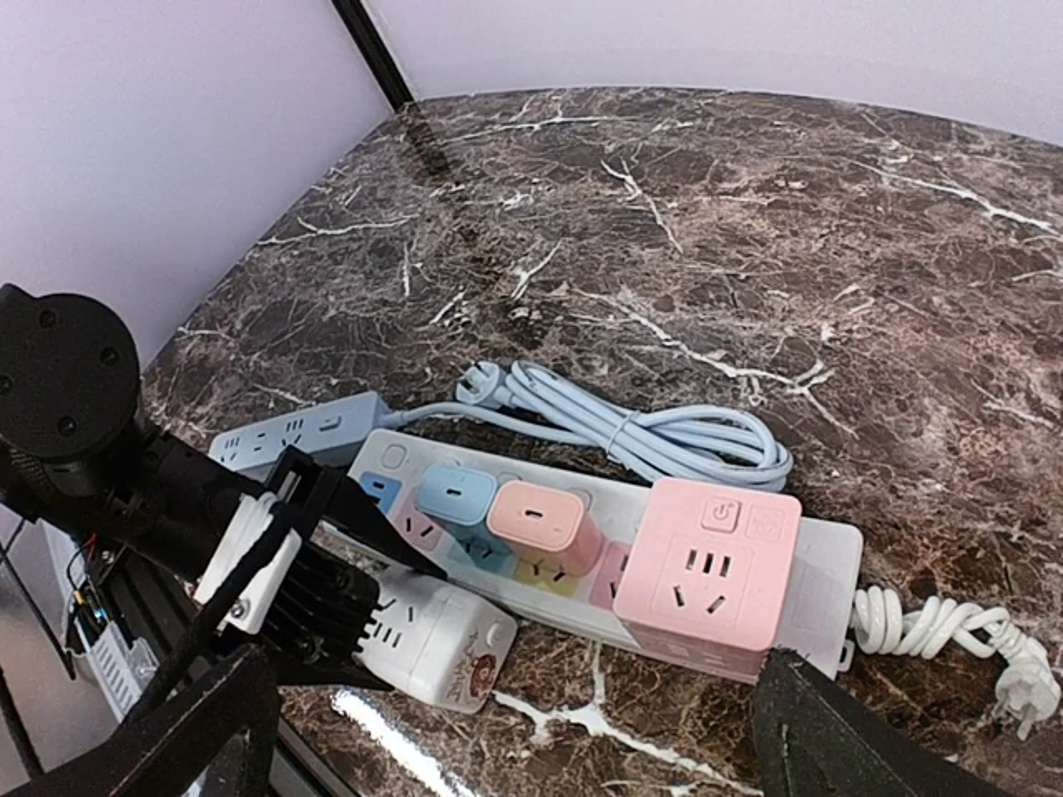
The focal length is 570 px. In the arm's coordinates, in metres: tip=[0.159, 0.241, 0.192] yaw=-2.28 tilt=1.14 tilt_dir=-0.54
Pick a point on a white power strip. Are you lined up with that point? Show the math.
White power strip: at (392, 460)
Where the gripper would land if lowered vertically: (651, 740)
Gap right in the image ≈ -0.138 m
Gap up in the image ≈ 0.169 m
Image right, in the arm's axes = (cos(yaw), sin(yaw)) = (cos(-2.28), sin(-2.28)) = (-0.651, -0.759)
Image up, in the arm's axes = (-sin(yaw), cos(yaw)) = (0.759, -0.651)
Move = gap right × image right + gap up × image up = -0.138 × (-0.651, -0.759) + 0.169 × (0.759, -0.651) = (0.218, -0.005) m
Target = tip + move = (0.159, 0.241) + (0.218, -0.005) = (0.377, 0.236) m
Distance to move = √(0.218² + (-0.005)²) = 0.218 m
Lined up (within 0.02 m)? 0.218 ≥ 0.02, so no
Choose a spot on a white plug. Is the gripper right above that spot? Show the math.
White plug: at (437, 643)
Where the gripper would land if lowered vertically: (651, 740)
Gap right in the image ≈ -0.085 m
Gap up in the image ≈ 0.045 m
Image right, in the arm's axes = (cos(yaw), sin(yaw)) = (cos(-2.28), sin(-2.28)) = (-0.651, -0.759)
Image up, in the arm's axes = (-sin(yaw), cos(yaw)) = (0.759, -0.651)
Move = gap right × image right + gap up × image up = -0.085 × (-0.651, -0.759) + 0.045 × (0.759, -0.651) = (0.089, 0.035) m
Target = tip + move = (0.159, 0.241) + (0.089, 0.035) = (0.248, 0.276) m
Distance to move = √(0.089² + 0.035²) = 0.096 m
Lined up (within 0.02 m)? 0.096 ≥ 0.02, so no
